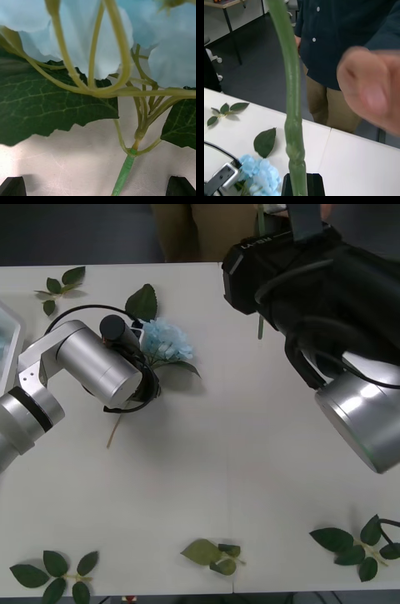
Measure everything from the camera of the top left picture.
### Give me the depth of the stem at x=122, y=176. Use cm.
approx. 9.0 centimeters

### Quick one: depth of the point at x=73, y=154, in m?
approx. 0.104 meters

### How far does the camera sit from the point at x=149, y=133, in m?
approx. 0.103 meters

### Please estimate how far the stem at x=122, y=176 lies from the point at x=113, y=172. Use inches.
approx. 0.6 inches

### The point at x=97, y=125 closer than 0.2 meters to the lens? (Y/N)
Y

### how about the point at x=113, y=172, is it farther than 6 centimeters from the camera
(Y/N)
Y

